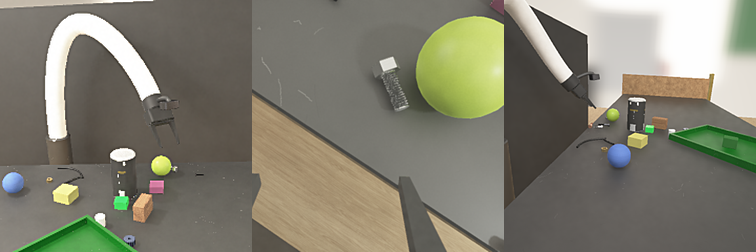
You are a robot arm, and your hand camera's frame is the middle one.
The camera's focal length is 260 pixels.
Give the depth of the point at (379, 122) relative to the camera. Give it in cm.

17.6

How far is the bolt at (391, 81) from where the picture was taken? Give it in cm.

17.0

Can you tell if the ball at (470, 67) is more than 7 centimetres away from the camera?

yes

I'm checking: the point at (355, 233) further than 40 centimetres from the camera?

yes

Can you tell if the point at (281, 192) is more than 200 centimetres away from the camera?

no

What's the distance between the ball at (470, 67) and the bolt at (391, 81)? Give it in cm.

5.2

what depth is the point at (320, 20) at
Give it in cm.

18.2

